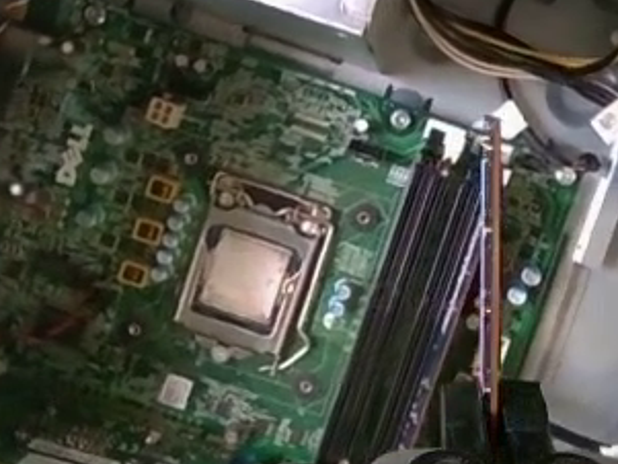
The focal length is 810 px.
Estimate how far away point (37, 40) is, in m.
0.310
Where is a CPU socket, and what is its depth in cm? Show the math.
Position in the image: (257, 261)
Opposite edges: (238, 345), (280, 191)
Size in pixels = sqrt((280 - 238)^2 + (345 - 191)^2) = 160 px
Physical size: about 6.6 cm
Depth = focal length * physical size / size in pixels = 810 * 6.6 / 160 = 33.4 cm
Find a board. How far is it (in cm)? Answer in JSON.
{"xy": [58, 374], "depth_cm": 33.8}
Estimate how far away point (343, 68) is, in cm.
34.4
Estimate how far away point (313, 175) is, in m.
0.337
